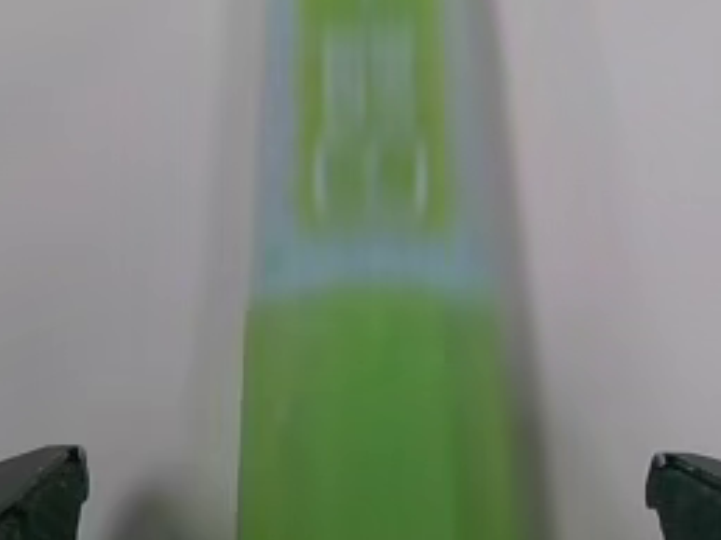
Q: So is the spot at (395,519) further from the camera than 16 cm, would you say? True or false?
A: false
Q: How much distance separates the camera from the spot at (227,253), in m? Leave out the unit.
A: 0.123
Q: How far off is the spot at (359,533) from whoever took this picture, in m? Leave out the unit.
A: 0.096
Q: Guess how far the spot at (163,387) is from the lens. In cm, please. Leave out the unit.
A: 11.1
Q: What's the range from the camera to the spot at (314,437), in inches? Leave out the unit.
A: 4.0
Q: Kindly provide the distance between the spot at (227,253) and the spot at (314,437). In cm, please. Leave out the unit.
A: 3.0
